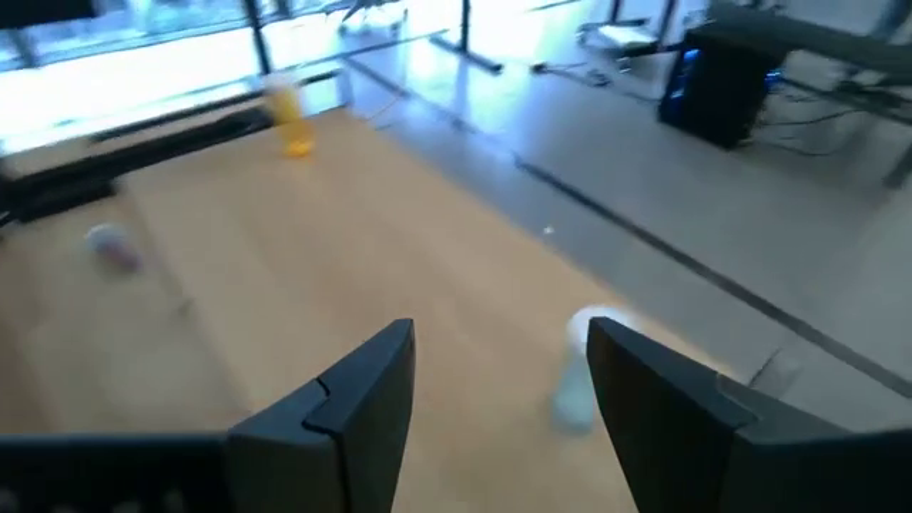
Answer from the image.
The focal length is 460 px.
Input: Does the bottle at (282,91) lie closer than 64 centimeters to the tips of the claw?
Options: No | Yes
Output: Yes
